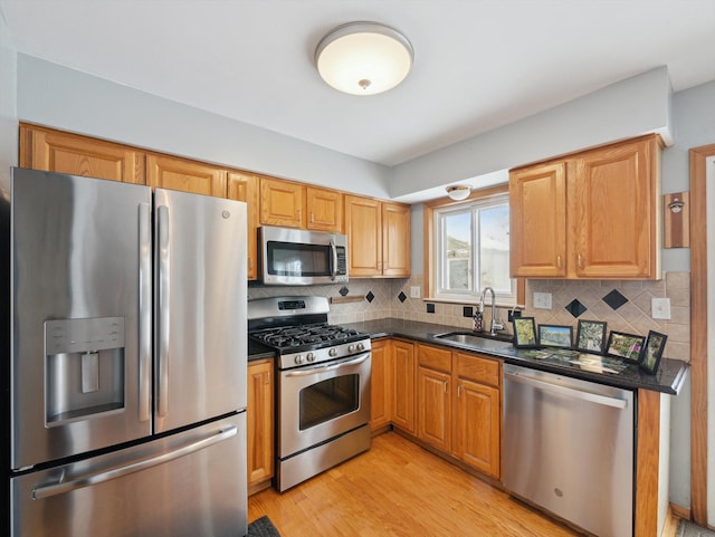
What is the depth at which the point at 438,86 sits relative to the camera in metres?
1.82

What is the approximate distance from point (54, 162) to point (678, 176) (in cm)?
339

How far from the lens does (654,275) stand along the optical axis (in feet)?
5.62

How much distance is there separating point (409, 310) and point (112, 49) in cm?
297

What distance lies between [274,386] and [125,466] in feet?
2.84

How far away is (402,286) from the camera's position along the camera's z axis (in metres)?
3.52

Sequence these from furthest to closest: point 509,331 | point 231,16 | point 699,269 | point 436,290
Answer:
point 436,290 → point 509,331 → point 699,269 → point 231,16

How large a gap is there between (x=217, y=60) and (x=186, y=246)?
0.94 m

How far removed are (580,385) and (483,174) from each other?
151 cm

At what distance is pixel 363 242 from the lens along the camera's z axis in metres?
2.99

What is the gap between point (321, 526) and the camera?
181 cm

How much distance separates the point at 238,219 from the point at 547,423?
6.72ft

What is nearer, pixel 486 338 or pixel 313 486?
pixel 313 486

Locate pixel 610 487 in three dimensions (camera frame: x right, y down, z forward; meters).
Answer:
(1.26, 1.09, 1.60)

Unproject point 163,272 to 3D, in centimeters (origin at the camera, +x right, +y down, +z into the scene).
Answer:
(-86, 2, 143)

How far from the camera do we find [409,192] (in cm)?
297

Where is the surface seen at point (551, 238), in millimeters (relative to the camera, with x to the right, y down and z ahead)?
(1257, -196, 2088)

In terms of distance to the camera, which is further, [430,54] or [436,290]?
[436,290]

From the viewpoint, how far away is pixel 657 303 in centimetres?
188

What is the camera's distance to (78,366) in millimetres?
1248

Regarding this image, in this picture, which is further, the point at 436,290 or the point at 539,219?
the point at 436,290

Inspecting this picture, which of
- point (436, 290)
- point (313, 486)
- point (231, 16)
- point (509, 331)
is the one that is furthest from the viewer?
point (436, 290)

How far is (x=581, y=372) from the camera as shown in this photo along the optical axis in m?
1.68
